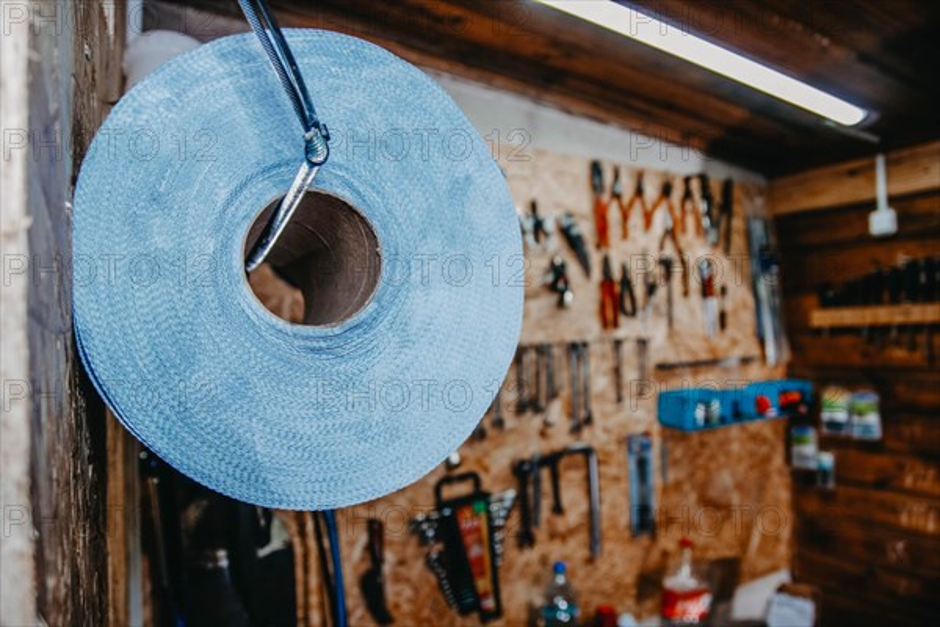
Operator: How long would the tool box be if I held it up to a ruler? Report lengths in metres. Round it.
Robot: 0.3 m
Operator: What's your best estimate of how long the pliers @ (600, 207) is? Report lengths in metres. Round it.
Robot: 0.2 m
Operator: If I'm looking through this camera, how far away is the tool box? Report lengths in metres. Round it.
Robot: 1.8 m
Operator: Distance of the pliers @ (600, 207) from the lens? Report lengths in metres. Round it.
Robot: 1.8 m
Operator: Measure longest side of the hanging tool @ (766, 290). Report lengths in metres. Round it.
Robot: 0.4 m
